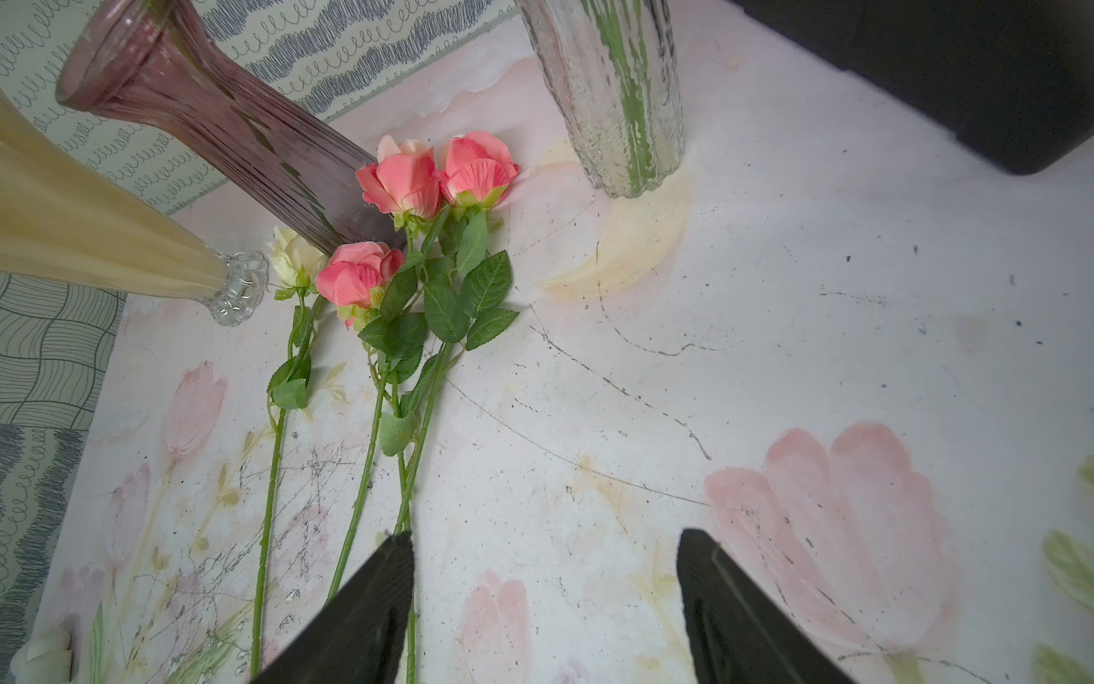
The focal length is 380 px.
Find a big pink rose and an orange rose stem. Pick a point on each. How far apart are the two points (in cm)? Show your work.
Big pink rose: pixel (480, 169), depth ≈ 32.2 cm
Orange rose stem: pixel (382, 386), depth ≈ 32.4 cm
Difference in the image plane ≈ 18.9 cm
Depth difference = 32.4 - 32.2 = 0.2 cm
Total distance = sqrt(difference in the image plane^2 + depth difference^2) = sqrt(18.9^2 + 0.2^2) = 18.9 cm
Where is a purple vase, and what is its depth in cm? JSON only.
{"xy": [150, 72], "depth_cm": 21.2}
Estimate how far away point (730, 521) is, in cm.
21.8
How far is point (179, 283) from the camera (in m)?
0.41
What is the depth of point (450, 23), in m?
0.46
